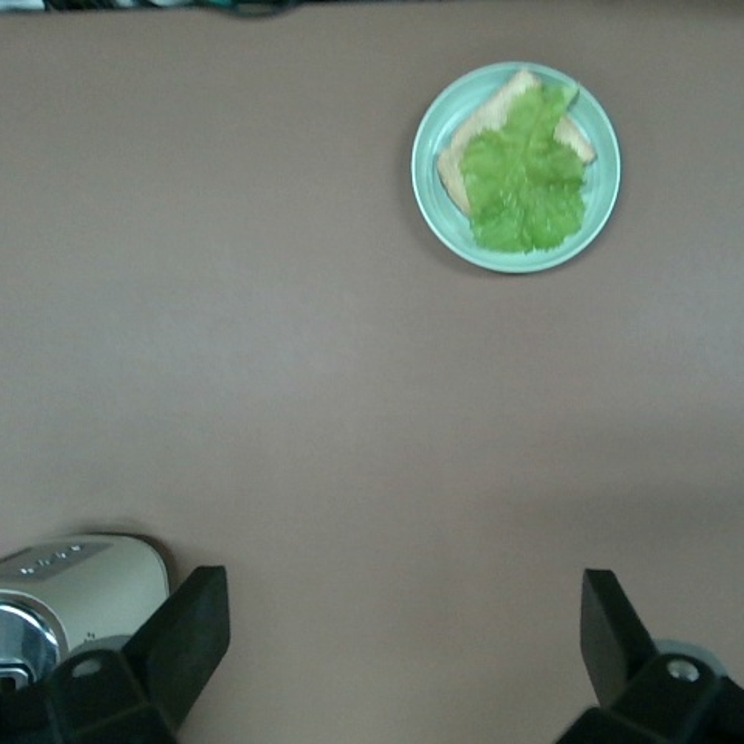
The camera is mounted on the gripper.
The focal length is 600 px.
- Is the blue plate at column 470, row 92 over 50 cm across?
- No
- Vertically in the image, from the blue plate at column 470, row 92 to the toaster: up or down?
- Down
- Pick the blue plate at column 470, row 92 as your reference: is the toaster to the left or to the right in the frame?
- Left
